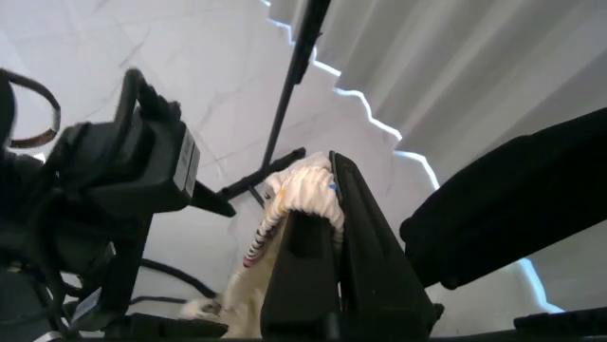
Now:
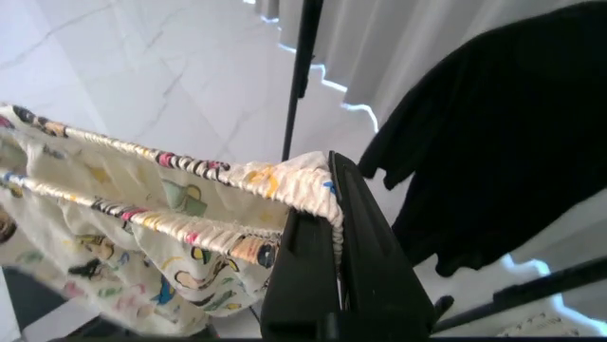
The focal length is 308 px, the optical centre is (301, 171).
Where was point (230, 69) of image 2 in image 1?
[203, 41]
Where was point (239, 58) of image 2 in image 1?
[212, 29]
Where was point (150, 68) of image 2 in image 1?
[103, 32]
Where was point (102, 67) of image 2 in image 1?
[38, 26]
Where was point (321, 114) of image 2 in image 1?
[305, 100]
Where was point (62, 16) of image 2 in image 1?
out of view
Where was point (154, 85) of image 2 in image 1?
[108, 53]
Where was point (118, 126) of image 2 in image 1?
[60, 102]
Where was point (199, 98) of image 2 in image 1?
[165, 73]
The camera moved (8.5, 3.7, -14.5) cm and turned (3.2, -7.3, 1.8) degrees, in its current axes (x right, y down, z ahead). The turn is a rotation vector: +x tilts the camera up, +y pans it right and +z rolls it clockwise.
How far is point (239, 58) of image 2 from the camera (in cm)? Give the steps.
Same point in image 1: (212, 29)
Lens distortion: small
Without the rotation = (212, 29) rotated by (-3.2, 7.3, -1.8) degrees = (251, 55)
Disparity in x = 251 - 239 = 12 px
Pixels from centre = 251 - 301 = -50 px
Depth = (focal length * move right - pixels from centre * move ahead) / disparity = (308 * 8.5 - (-50) * (-14.5)) / 12 = (2618 - 725) / 12 = 1893 / 12 = 157.8 cm
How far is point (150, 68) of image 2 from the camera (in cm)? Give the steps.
Same point in image 1: (103, 32)
Lens distortion: small
Without the rotation = (103, 32) rotated by (-3.2, 7.3, -1.8) degrees = (154, 66)
Disparity in x = 154 - 150 = 4 px, too small to triangulate
Estimated depth: about 143.4 cm
